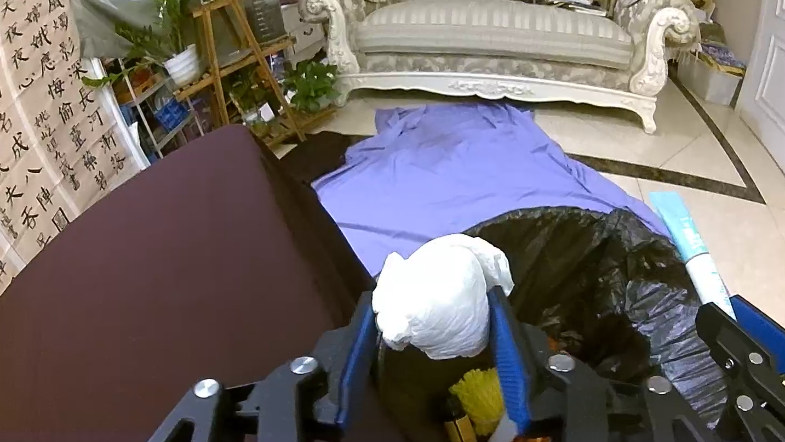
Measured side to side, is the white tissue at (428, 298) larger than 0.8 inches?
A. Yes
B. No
A.
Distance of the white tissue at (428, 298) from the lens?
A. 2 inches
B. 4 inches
B.
